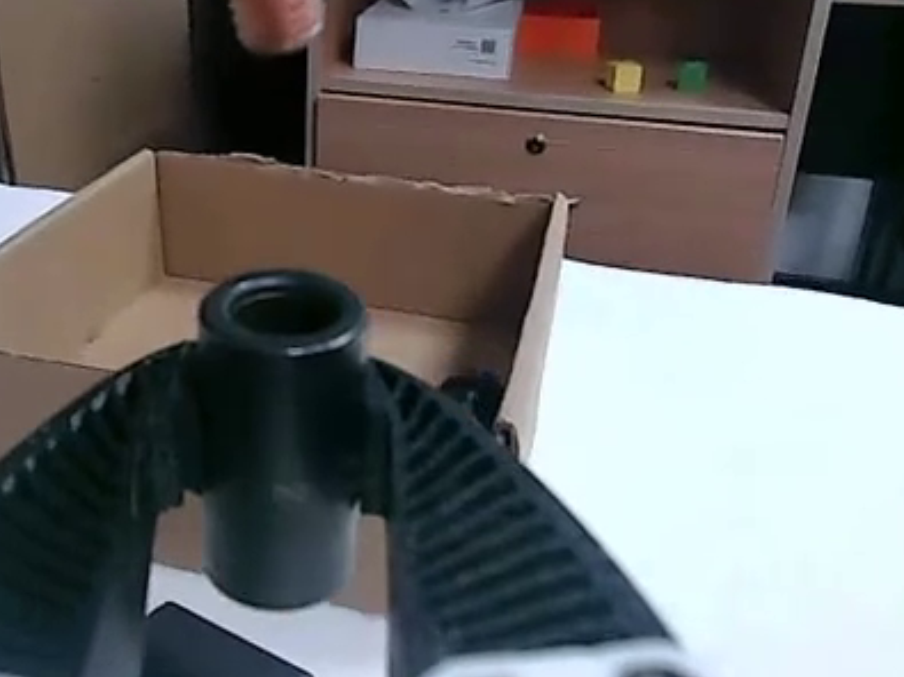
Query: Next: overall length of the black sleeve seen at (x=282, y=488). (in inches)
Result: About 1.6 inches.
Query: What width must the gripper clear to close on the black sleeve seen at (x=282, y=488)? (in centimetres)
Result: About 1.8 centimetres.
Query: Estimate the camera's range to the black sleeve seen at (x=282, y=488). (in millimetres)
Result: About 117 millimetres.
